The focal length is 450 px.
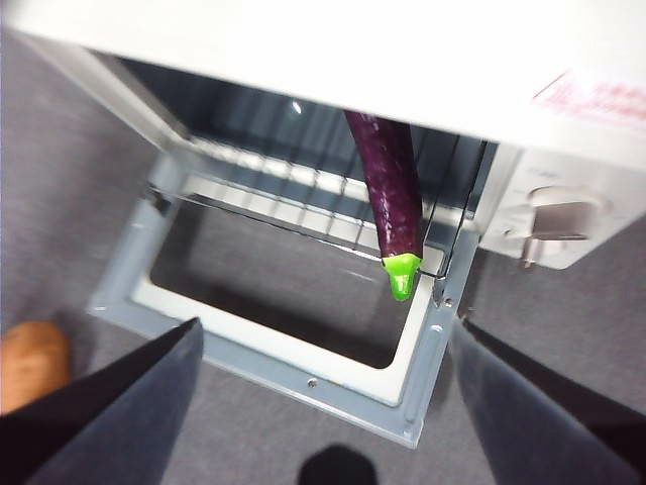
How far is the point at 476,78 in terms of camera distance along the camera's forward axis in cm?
20.5

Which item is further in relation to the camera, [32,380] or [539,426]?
[32,380]

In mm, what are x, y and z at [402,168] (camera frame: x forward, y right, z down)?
(291, 46, -47)

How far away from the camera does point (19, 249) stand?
470mm

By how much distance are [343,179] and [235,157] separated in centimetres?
10.1

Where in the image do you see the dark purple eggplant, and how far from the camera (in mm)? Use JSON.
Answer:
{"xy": [389, 193], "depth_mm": 293}

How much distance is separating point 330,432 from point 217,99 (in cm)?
31.3

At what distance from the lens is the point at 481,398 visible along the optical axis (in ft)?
0.368

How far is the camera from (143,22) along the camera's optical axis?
0.821 feet

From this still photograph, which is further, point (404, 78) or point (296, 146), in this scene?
point (296, 146)

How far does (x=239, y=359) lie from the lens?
359 mm

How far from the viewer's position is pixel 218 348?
0.365 metres

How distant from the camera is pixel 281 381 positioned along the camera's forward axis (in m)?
0.348

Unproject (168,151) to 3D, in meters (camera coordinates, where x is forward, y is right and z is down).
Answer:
(0.412, -0.147, -0.081)

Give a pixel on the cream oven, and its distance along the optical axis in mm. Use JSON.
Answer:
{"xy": [304, 41], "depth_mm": 228}

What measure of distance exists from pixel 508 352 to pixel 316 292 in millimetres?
303

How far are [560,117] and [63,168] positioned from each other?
48.1 centimetres

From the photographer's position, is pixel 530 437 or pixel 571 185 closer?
pixel 530 437

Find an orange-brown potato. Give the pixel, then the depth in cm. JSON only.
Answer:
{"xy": [30, 365], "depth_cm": 38.3}

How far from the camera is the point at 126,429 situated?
0.290ft
